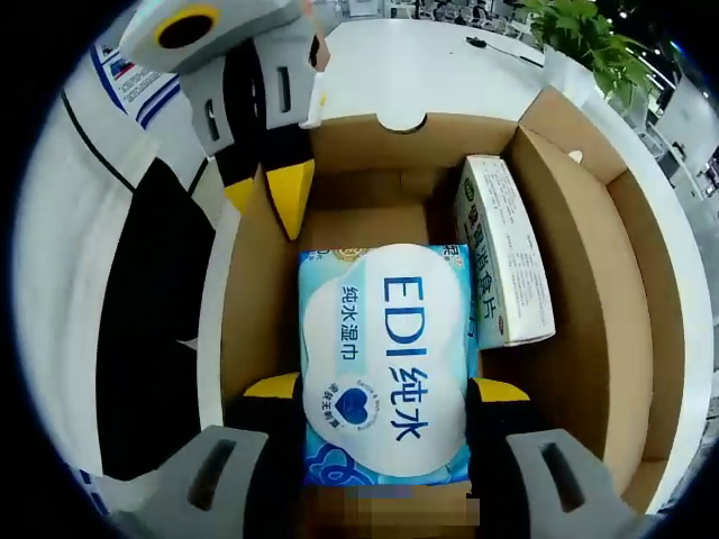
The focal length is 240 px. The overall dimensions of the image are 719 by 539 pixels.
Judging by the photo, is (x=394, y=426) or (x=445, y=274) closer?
(x=394, y=426)

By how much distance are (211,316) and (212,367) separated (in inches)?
1.80

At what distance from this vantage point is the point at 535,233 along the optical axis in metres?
0.113

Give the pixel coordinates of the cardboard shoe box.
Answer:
(584, 225)

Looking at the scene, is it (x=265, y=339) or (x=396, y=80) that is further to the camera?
(x=396, y=80)

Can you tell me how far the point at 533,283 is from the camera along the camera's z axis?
9.9 cm

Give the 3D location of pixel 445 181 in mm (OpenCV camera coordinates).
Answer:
(50, -70, 161)

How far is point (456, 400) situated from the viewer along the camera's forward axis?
91 mm

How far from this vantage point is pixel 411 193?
17.7cm

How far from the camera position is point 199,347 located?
16.0 centimetres

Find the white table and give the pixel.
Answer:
[427,56]

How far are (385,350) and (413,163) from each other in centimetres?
11.9

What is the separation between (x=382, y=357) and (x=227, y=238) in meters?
0.192

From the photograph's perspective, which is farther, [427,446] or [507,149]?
[507,149]

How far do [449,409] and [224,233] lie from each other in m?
0.240

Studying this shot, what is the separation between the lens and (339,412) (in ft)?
0.298

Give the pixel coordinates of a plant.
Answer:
(584, 34)

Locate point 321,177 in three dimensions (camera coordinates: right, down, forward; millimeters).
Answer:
(-40, -69, 155)

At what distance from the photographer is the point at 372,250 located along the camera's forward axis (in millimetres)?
117

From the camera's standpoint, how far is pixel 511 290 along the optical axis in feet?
0.324
